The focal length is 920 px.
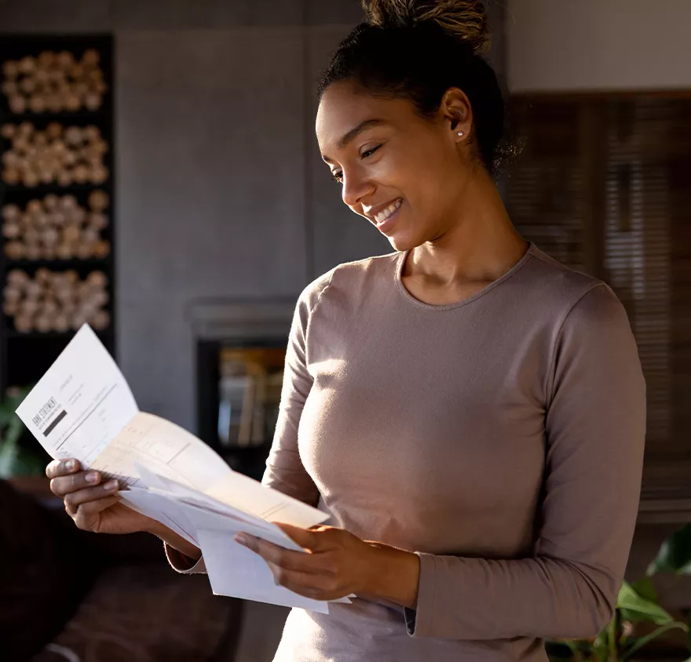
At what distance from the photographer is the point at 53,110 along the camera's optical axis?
14.8ft

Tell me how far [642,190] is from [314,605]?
3.89 meters

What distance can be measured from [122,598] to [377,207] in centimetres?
212

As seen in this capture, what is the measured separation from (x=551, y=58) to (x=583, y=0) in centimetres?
32

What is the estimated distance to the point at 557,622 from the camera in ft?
3.29

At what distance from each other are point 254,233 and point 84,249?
2.86 feet

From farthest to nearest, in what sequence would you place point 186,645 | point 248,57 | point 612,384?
point 248,57, point 186,645, point 612,384

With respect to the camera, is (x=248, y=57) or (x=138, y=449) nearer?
(x=138, y=449)

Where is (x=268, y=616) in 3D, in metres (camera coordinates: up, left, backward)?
(-1.20, 0.32, -3.85)

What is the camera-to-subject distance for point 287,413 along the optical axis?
125 cm

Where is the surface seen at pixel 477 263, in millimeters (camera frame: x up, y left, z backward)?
(86, -167, -1163)

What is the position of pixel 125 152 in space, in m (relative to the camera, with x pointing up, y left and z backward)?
(0.85, 1.05, -4.36)

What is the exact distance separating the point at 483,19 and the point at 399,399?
510 millimetres

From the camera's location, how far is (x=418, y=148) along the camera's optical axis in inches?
43.3

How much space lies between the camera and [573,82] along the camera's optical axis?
4379 mm

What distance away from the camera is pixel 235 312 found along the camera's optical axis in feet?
14.3

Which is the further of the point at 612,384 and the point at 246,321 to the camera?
the point at 246,321

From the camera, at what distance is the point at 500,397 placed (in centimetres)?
104

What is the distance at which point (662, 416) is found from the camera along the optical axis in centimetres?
442

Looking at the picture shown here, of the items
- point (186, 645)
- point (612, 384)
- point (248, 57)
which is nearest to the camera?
point (612, 384)

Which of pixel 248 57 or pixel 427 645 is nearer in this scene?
pixel 427 645

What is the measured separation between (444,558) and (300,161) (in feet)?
11.5

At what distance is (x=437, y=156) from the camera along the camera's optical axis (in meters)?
1.12
